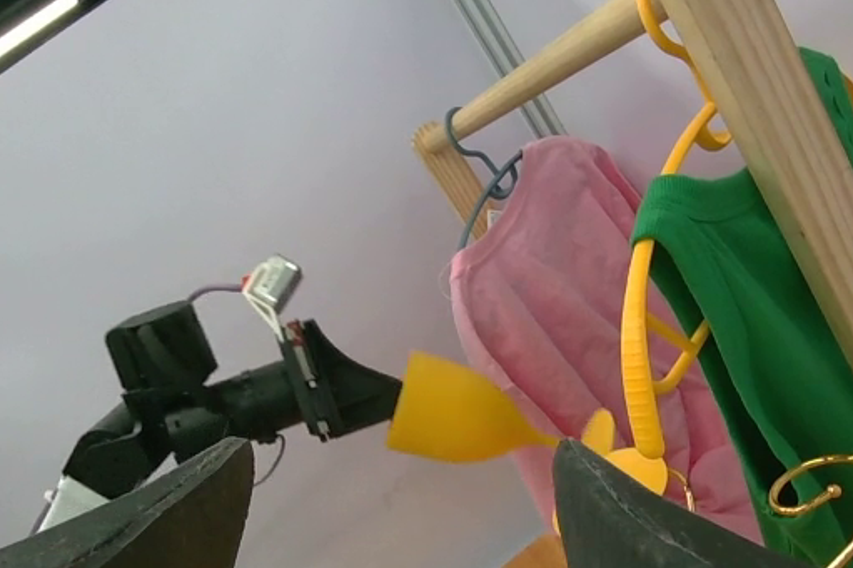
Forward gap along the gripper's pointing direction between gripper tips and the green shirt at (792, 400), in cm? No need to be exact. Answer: The green shirt at (792, 400): 15 cm.
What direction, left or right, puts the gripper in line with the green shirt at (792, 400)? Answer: Right for the green shirt at (792, 400).
